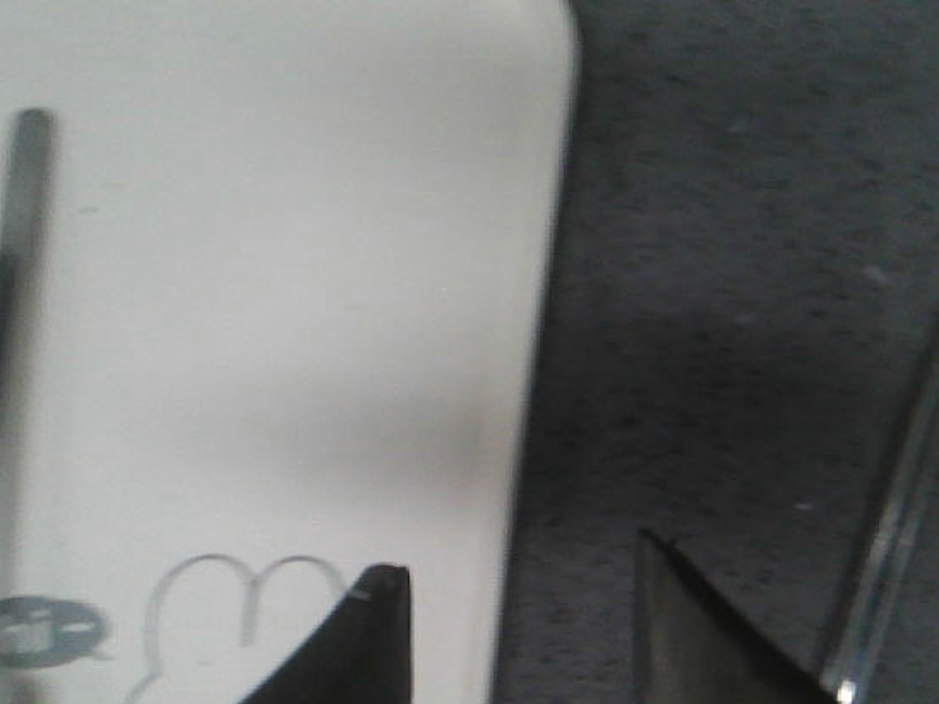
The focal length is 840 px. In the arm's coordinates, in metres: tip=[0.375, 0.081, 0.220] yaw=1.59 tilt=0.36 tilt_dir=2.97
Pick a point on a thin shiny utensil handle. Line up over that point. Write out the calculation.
Thin shiny utensil handle: pixel (28, 163)
Going straight down, the gripper lands at: (503, 514)
Gap right in the image ≈ -0.114 m
Gap up in the image ≈ 0.089 m
Image right, in the arm's axes = (cos(yaw), sin(yaw)) = (cos(1.59), sin(1.59)) = (-0.019, 1.000)
Image up, in the arm's axes = (-sin(yaw), cos(yaw)) = (-1.000, -0.019)
Move = gap right * image right + gap up * image up = -0.114 * (-0.019, 1.000) + 0.089 * (-1.000, -0.019) = (-0.087, -0.116) m
New position = tip + move = (0.375, 0.081) + (-0.087, -0.116) = (0.288, -0.035) m
Length of the move = sqrt((-0.087)^2 + (-0.116)^2) = 0.145 m
Lined up before moving (within 0.02 m)? 0.145 >= 0.02, so no
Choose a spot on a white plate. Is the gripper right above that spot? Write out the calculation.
White plate: pixel (280, 346)
Going straight down, the gripper lands at: (503, 514)
Gap right in the image ≈ -0.056 m
Gap up in the image ≈ 0.044 m
Image right, in the arm's axes = (cos(yaw), sin(yaw)) = (cos(1.59), sin(1.59)) = (-0.019, 1.000)
Image up, in the arm's axes = (-sin(yaw), cos(yaw)) = (-1.000, -0.019)
Move = gap right * image right + gap up * image up = -0.056 * (-0.019, 1.000) + 0.044 * (-1.000, -0.019) = (-0.043, -0.057) m
New position = tip + move = (0.375, 0.081) + (-0.043, -0.057) = (0.332, 0.024) m
Length of the move = sqrt((-0.043)^2 + (-0.057)^2) = 0.071 m
Lined up (within 0.02 m)? 0.071 >= 0.02, so no
